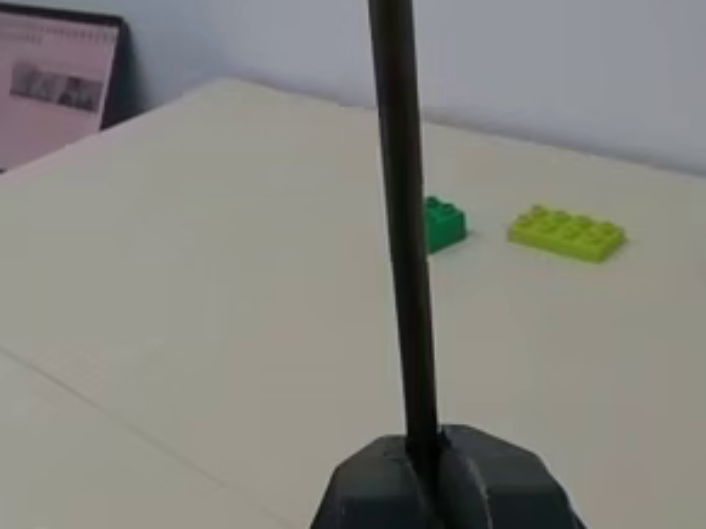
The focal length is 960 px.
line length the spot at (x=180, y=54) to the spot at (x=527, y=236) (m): 0.519
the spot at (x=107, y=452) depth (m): 0.446
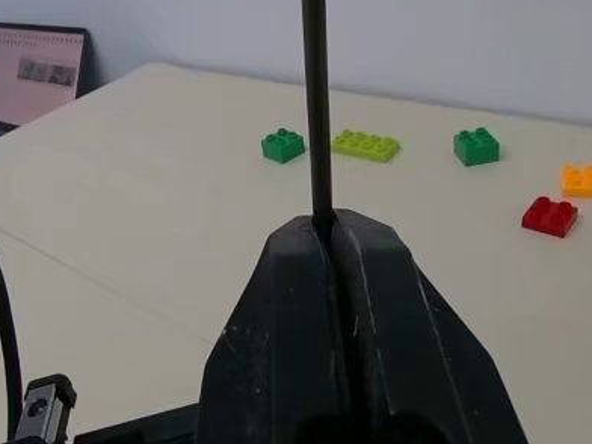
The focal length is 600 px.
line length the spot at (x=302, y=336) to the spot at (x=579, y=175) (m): 0.505
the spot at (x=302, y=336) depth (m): 0.066
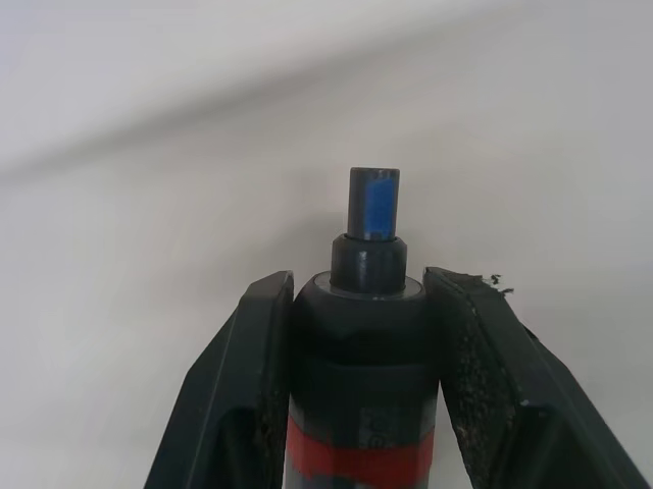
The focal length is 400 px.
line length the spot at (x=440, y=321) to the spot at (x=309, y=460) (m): 0.040
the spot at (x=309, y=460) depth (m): 0.083
